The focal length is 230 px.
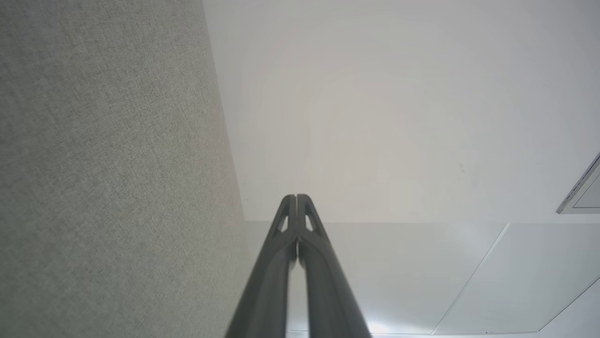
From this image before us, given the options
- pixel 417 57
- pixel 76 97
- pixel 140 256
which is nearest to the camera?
pixel 76 97

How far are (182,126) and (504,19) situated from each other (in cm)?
55.8

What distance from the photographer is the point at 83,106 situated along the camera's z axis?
0.14m

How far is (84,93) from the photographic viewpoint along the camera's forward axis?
0.14 metres

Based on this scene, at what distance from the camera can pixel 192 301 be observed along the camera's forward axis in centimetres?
27.4

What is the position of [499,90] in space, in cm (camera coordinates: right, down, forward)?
(40.8, -14.6, 45.9)

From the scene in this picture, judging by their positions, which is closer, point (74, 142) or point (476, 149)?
point (74, 142)

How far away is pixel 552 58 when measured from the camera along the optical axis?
0.41m

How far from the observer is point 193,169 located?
0.903 ft

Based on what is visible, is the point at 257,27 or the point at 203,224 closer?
the point at 203,224

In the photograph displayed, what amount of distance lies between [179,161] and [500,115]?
0.62 meters

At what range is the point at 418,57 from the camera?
469mm

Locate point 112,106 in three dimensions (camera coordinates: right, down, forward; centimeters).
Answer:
(-13.0, -3.9, 15.7)

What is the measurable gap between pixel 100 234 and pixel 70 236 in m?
0.02

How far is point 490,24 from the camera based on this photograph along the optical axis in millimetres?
403

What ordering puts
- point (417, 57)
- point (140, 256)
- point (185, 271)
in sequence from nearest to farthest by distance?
point (140, 256) < point (185, 271) < point (417, 57)

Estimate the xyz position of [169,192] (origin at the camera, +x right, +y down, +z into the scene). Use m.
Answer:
(-0.127, 0.031, 0.226)

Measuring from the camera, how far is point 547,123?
1.593 ft

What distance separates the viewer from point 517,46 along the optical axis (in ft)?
1.35

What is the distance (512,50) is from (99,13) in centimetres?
60.6

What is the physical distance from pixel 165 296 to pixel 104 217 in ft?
0.38

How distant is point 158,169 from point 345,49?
0.43 meters

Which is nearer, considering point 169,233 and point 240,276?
point 169,233
